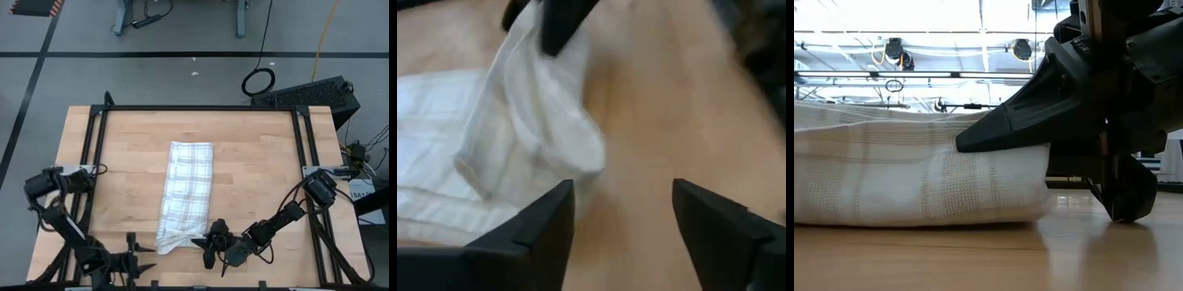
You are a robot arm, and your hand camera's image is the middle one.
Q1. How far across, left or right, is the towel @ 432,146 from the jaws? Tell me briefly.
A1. Something like 0.156 metres to the left.

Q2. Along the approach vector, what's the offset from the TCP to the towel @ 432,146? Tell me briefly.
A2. Estimated 0.119 metres.

